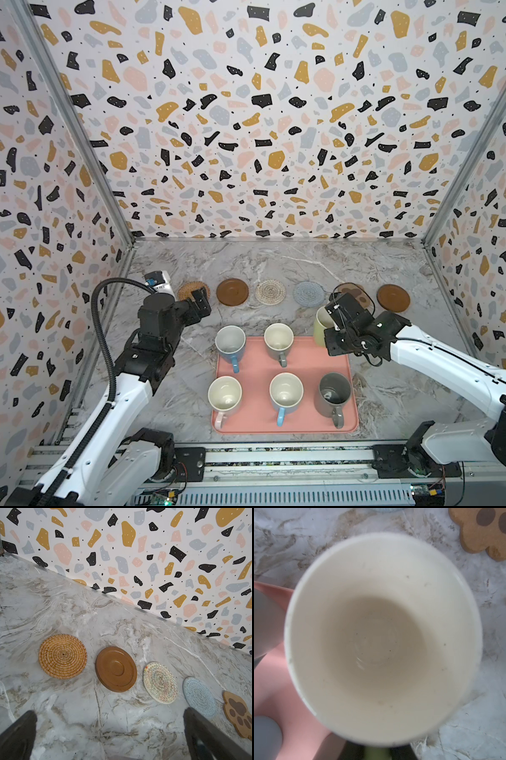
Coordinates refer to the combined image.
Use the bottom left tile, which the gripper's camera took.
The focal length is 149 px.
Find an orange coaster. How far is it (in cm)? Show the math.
Pixel: (63, 656)
Edges: (38, 656), (87, 656)
Apparent span = 87 - 38 = 49 px
Physical span ≈ 10.6 cm
Depth = focal length × physical span / apparent span = 149 × 10.6 / 49 = 32.2 cm
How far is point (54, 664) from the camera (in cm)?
31.9
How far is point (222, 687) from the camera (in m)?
0.491
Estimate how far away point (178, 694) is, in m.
0.408
